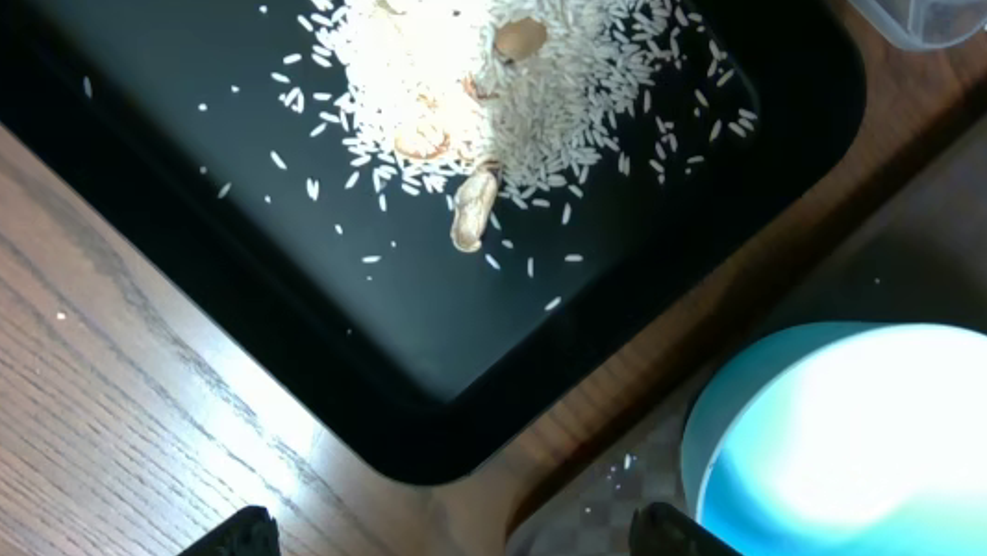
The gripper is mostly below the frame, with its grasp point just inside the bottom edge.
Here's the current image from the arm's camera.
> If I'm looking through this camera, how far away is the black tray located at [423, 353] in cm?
22.5cm
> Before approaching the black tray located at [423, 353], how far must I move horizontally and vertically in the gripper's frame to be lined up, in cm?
1.0cm to the left / 3.7cm down
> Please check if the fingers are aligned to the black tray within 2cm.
nope
